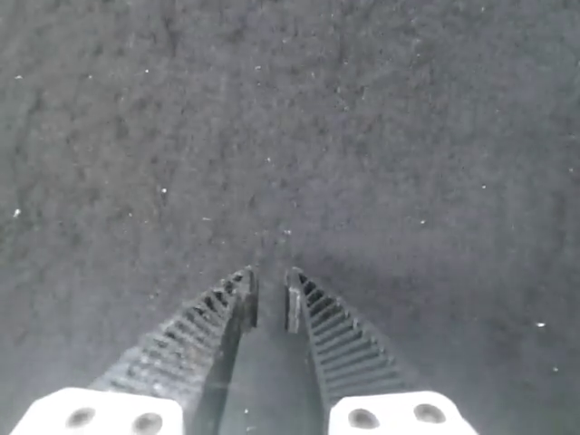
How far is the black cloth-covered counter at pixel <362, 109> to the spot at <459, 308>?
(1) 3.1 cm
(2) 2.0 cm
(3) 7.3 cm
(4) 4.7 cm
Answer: 3
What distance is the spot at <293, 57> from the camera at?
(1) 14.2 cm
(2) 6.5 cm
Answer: 1
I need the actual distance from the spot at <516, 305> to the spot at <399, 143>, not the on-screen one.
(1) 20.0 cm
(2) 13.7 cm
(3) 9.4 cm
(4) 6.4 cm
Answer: 4
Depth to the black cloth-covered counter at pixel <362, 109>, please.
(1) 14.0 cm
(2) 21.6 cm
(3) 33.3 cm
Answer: 1
